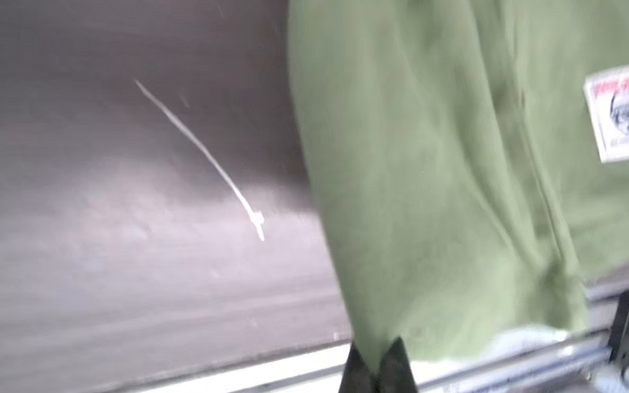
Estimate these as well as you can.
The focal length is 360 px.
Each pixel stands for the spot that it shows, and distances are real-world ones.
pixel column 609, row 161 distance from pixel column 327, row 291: 16 centimetres.
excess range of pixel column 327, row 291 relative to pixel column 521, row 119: 4 centimetres.
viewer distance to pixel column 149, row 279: 17 centimetres.
